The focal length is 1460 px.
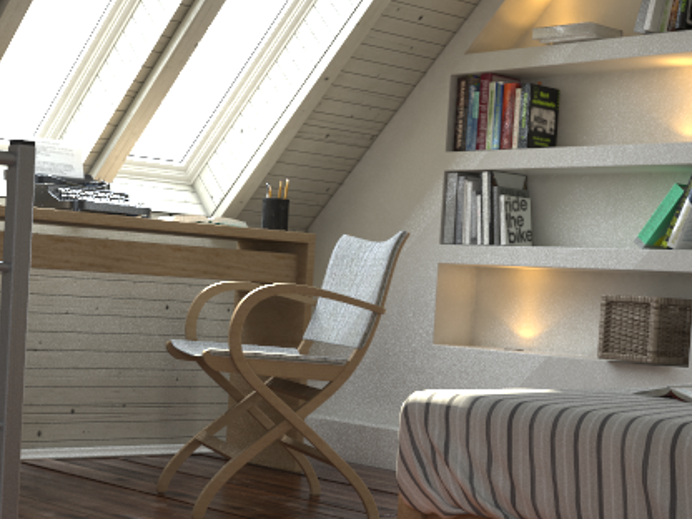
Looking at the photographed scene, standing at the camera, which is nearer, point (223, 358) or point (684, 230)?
point (223, 358)

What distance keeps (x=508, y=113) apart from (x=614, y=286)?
0.68 meters

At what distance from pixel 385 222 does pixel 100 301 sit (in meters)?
1.08

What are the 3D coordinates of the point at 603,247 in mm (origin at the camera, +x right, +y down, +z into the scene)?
(846, -38, 4880)

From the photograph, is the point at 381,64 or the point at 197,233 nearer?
the point at 197,233

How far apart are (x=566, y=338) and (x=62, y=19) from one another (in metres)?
1.95

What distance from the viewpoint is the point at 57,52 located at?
4705 mm

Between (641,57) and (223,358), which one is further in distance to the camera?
(641,57)

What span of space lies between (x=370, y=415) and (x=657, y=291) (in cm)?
119

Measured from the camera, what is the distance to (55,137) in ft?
16.0

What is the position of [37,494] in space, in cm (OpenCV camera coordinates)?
(-86, 66, 402)

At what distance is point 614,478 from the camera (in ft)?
7.47

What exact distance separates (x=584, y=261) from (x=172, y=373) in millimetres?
1527

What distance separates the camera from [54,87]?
4.81m

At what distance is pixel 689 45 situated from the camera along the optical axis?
14.6 ft

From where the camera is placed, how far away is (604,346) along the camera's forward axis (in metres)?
4.56

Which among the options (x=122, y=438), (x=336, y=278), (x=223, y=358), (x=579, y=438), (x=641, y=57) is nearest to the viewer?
(x=579, y=438)

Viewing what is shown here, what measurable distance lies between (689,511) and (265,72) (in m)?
3.20

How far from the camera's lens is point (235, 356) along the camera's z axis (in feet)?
12.3

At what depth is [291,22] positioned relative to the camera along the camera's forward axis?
4985mm

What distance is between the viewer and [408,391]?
17.1 feet

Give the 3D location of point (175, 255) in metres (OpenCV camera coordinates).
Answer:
(-0.54, -0.01, 4.58)

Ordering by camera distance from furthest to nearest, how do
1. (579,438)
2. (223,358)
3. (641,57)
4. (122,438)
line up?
1. (122,438)
2. (641,57)
3. (223,358)
4. (579,438)
